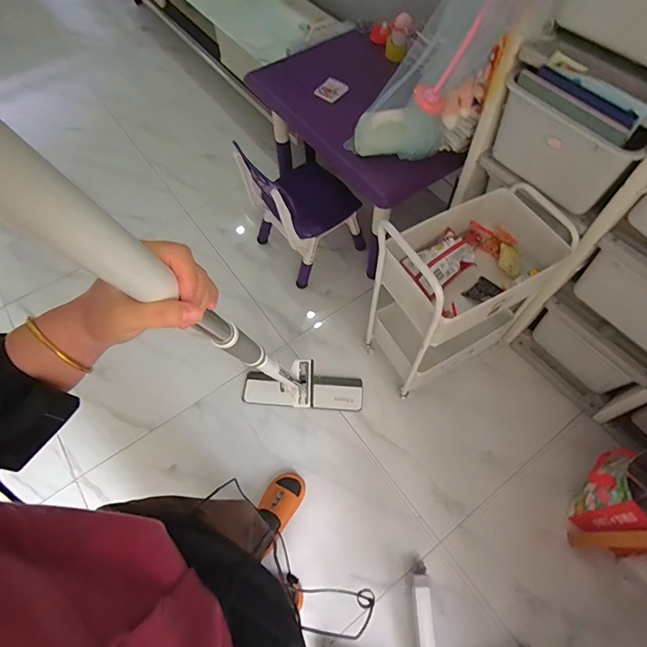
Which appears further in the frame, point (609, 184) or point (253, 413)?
point (253, 413)

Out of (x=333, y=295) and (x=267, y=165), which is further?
(x=267, y=165)

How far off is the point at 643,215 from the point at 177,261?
3.376 feet

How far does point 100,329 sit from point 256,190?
1311 millimetres

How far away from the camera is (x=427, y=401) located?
137.8 centimetres

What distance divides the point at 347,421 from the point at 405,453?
0.209 meters

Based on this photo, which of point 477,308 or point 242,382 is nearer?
point 477,308

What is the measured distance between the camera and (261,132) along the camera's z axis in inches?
74.96

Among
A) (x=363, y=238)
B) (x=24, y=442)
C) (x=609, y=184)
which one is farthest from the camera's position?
(x=363, y=238)

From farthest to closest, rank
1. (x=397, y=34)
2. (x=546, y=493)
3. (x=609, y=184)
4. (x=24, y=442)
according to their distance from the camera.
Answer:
(x=397, y=34)
(x=546, y=493)
(x=609, y=184)
(x=24, y=442)

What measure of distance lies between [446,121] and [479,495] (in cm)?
105.5

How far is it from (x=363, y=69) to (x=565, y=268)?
1034 millimetres

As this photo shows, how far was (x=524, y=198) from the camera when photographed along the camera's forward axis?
3.537ft

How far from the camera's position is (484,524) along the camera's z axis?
3.936ft

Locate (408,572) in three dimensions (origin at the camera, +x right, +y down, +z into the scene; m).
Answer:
(0.236, 0.693, 1.138)

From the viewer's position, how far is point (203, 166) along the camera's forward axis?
1.924 metres

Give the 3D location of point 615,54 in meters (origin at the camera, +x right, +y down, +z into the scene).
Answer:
(0.559, -0.515, 0.785)

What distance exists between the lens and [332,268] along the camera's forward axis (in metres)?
1.602

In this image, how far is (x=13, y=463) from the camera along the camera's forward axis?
11.90 inches

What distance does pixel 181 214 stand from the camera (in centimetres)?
184.7

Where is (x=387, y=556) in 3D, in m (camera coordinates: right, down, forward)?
(0.183, 0.669, 1.178)

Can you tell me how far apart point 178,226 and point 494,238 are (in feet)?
4.391

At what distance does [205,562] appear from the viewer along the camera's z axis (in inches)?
18.07
